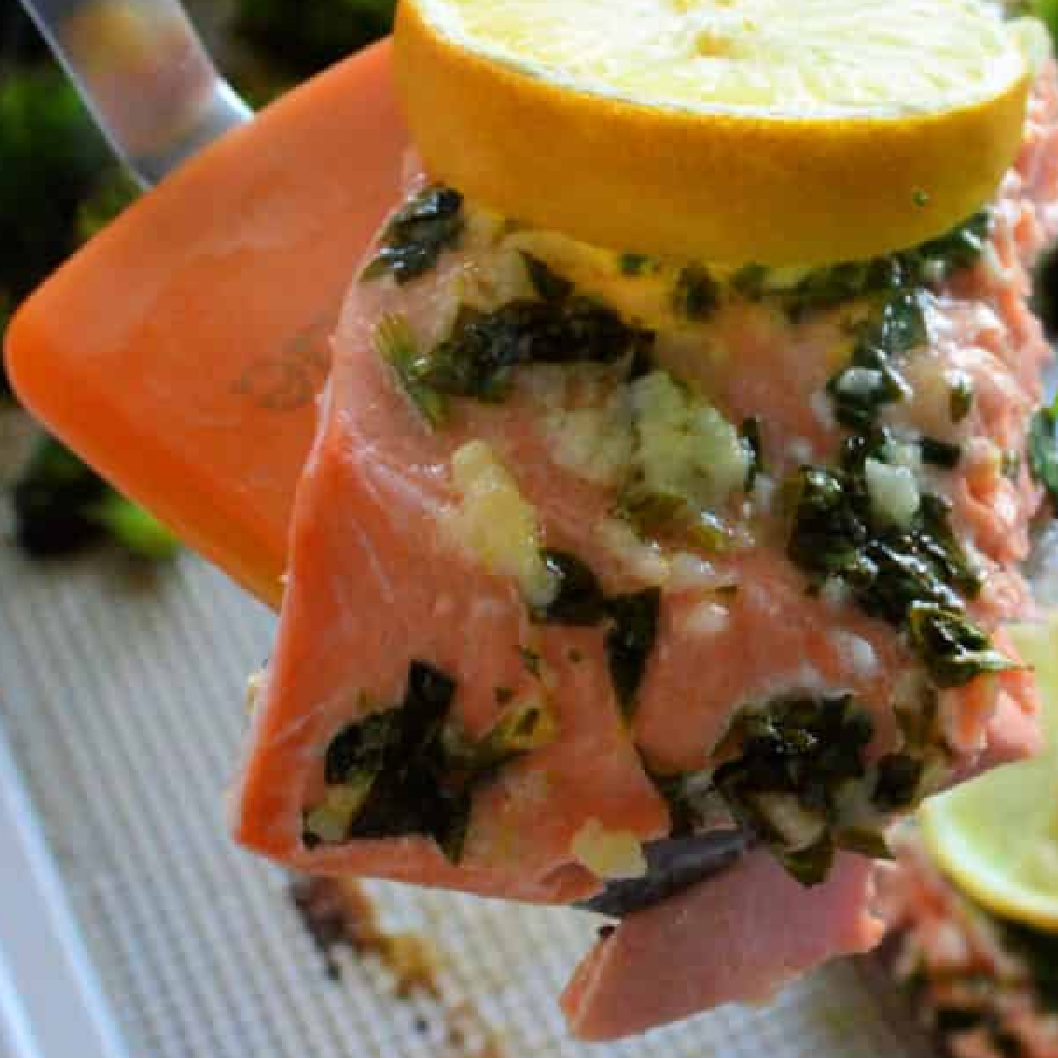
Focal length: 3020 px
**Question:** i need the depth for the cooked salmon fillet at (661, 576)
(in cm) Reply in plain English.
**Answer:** Close to 26.4 centimetres.

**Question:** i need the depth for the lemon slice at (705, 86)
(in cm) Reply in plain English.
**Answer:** Looks like 26.0 centimetres.

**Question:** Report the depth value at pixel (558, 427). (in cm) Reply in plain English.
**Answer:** 26.8 centimetres from the camera.

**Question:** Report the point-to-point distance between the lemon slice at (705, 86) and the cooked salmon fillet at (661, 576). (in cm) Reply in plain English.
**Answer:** About 4.2 centimetres.

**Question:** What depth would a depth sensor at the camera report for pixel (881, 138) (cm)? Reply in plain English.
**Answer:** I'd say 26.1 centimetres.

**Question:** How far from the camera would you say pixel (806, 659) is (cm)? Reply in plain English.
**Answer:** Approximately 26.7 centimetres.

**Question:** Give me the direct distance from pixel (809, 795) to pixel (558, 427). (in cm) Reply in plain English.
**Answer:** Straight line: 3.9 centimetres.

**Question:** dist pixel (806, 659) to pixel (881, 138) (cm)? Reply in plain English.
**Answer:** The distance is about 4.6 centimetres.

